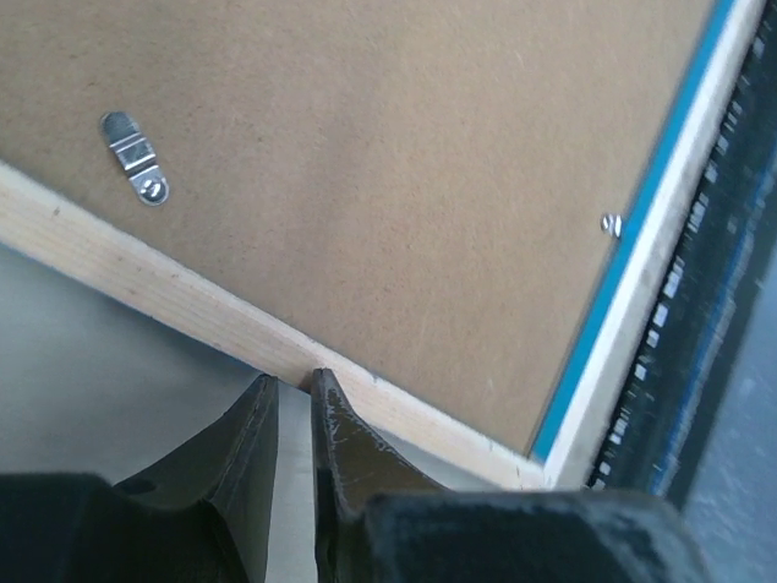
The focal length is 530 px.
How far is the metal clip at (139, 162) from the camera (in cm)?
12.5
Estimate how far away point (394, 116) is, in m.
0.168
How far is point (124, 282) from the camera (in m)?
0.131
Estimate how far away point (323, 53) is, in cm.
15.0
